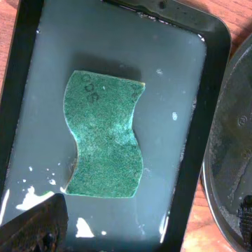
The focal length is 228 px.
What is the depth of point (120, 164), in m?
0.22
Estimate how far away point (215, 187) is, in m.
0.28
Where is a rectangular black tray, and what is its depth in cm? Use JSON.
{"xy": [208, 92], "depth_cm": 24.7}
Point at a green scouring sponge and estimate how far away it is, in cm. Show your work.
Location: (103, 133)
Endpoints: (100, 197), (104, 75)
Size in the image = sqrt((104 - 100)^2 + (197 - 75)^2) = 122 px
Actual size ≈ 11.6 cm
Depth = focal length * actual size / size in the image = 228 * 11.6 / 122 = 21.7 cm
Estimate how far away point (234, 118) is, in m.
0.28
